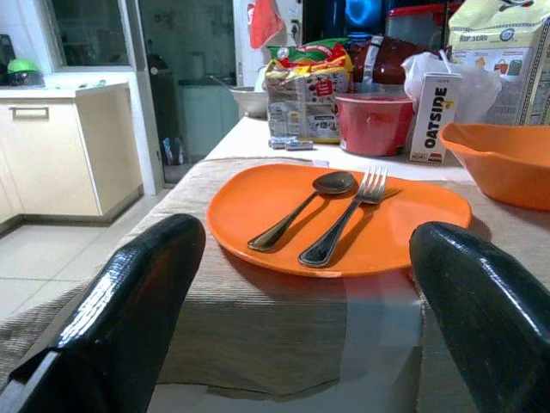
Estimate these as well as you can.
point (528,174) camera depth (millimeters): 283
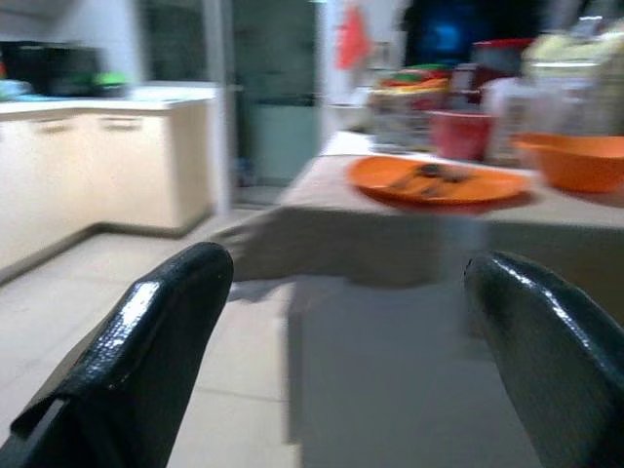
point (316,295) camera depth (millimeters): 448
